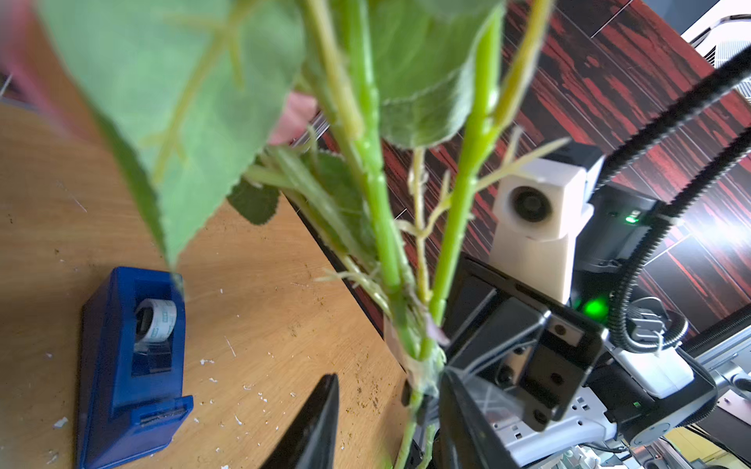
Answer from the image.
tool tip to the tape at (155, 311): 10.1 inches
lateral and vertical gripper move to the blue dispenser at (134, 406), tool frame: 8.0 inches left and 4.9 inches down
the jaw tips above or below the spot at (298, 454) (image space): above
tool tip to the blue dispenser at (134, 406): 9.7 inches
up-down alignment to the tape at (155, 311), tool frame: 3.1 inches down
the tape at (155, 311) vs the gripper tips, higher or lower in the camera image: higher
